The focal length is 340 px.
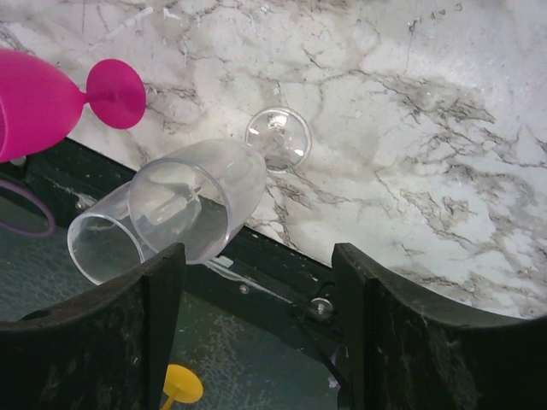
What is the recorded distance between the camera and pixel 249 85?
336 mm

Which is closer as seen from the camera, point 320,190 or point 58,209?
point 320,190

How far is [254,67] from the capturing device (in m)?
0.328

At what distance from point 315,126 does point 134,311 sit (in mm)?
278

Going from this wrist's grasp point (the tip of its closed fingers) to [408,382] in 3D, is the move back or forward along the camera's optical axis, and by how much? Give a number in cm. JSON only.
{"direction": "back", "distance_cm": 7.9}

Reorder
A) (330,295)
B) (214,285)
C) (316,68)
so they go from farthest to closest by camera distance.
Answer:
(214,285) > (330,295) > (316,68)

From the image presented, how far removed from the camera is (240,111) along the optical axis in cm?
34.6

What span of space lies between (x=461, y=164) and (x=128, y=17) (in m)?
0.361

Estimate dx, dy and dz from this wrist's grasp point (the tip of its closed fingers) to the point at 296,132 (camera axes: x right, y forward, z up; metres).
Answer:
(0.028, 0.192, 0.093)

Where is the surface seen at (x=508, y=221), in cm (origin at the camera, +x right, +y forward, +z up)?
(22.6, 32.3, -1.5)

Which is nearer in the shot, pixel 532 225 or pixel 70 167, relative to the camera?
pixel 532 225

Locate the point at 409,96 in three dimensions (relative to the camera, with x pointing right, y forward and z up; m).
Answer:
(0.123, 0.305, 0.101)

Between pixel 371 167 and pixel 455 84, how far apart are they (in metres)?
0.102

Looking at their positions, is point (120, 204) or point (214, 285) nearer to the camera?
point (120, 204)

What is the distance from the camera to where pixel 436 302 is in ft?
0.260

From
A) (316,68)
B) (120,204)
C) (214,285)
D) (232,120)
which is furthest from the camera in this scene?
(214,285)

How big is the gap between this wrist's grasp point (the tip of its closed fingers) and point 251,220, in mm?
239

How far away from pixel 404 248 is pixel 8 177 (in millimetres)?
510

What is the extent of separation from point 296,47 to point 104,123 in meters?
0.235

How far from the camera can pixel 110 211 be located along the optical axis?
212mm

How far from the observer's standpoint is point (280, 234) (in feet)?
1.263

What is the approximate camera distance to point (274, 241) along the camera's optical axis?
391 mm

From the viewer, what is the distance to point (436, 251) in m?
0.350

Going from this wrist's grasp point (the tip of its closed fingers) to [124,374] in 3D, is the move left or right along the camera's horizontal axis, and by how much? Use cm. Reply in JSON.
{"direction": "left", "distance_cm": 3.1}

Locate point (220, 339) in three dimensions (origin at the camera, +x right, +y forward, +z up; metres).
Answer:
(-0.075, 0.460, -0.182)

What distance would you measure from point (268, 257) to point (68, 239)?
0.729ft

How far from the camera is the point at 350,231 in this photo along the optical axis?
36.4 centimetres
